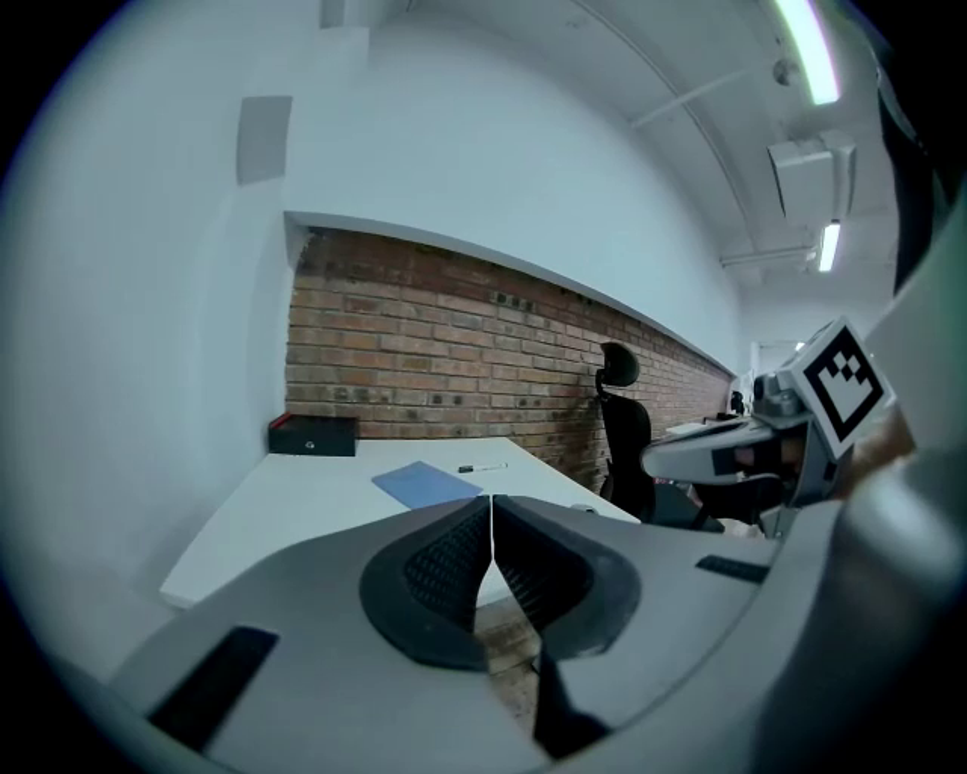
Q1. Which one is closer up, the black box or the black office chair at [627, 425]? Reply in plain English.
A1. The black box is closer.

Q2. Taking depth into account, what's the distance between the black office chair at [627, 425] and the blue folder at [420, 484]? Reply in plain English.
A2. Around 756 millimetres.

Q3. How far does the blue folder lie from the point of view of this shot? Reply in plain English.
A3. Roughly 488 millimetres from the viewpoint.

